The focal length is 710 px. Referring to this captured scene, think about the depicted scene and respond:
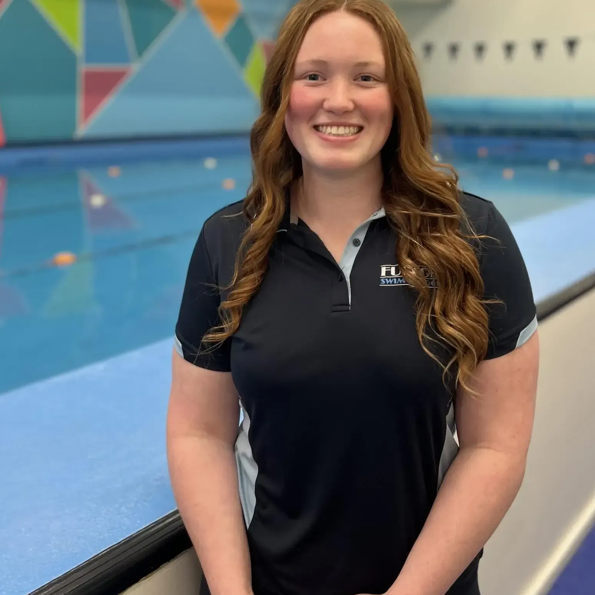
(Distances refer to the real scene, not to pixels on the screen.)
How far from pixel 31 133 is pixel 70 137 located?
1.31 feet

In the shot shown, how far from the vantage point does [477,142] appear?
853 centimetres

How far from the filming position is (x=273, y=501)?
777 mm

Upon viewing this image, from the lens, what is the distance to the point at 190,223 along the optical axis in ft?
13.9

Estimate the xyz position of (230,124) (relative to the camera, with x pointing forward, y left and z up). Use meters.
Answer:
(8.25, 0.78, 2.03)

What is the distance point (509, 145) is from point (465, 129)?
2.44ft

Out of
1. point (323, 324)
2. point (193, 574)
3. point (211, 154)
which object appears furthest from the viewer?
point (211, 154)

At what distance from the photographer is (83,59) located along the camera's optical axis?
6.79 meters

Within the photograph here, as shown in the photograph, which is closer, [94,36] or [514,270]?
[514,270]

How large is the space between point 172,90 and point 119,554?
7.39 meters

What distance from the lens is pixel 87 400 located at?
1.10 metres

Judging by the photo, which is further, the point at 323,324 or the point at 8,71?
the point at 8,71

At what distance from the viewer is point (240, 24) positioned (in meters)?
8.09

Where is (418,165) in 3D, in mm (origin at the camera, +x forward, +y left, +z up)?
(749, -129, 141)

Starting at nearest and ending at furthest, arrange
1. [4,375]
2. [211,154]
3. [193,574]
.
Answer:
[193,574], [4,375], [211,154]

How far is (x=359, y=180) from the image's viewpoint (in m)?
0.76

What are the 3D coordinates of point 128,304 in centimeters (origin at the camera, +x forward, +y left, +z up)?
(287, 67, -3)

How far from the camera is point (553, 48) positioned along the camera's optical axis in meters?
8.37

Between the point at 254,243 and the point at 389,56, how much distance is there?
235 mm

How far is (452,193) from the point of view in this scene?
2.46ft

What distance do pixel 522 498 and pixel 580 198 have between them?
399cm

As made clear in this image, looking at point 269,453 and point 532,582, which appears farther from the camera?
point 532,582

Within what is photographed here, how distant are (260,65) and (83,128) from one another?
8.09 ft
